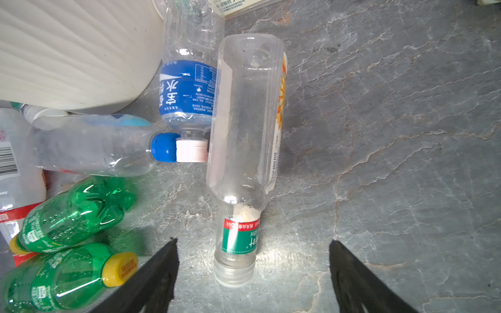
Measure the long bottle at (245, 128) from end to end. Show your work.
Real span ≈ 20.5 cm
Edge pixels: (229, 286), (256, 33)
Span in pixels = sqrt((256 - 229)^2 + (286 - 33)^2) = 254 px
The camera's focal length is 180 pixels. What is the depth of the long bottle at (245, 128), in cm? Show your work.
Depth = focal length * real span / span in pixels = 180 * 20.5 / 254 = 14.5 cm
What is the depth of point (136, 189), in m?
0.237
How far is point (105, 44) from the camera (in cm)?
17.5
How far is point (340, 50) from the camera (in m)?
0.190
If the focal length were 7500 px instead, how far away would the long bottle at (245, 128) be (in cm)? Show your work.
Depth = focal length * real span / span in pixels = 7500 * 20.5 / 254 = 605.3 cm
